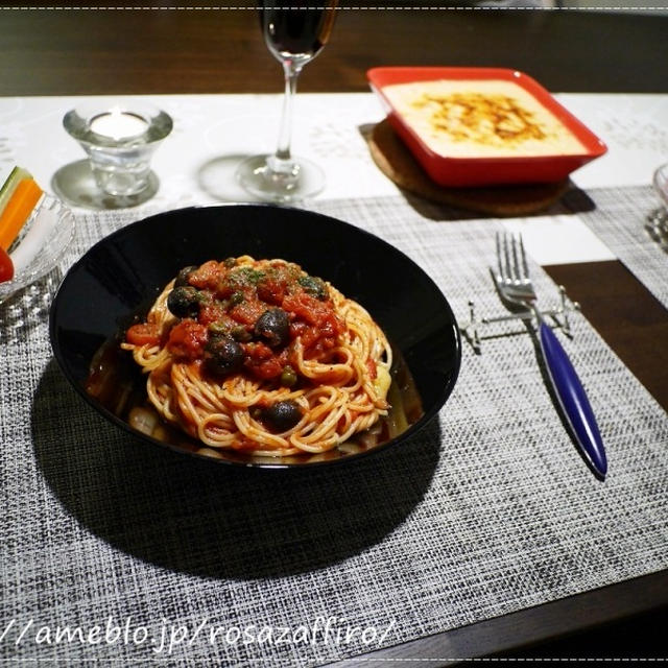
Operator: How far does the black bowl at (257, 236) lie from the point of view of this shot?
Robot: Roughly 56.4 cm from the viewpoint.
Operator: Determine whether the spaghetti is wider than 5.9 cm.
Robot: Yes.
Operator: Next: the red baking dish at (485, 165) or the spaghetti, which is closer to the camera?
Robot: Pretty sure it's the spaghetti.
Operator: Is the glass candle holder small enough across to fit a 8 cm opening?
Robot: Yes.
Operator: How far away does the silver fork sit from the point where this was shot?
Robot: It's roughly 56.0 cm from the lens.
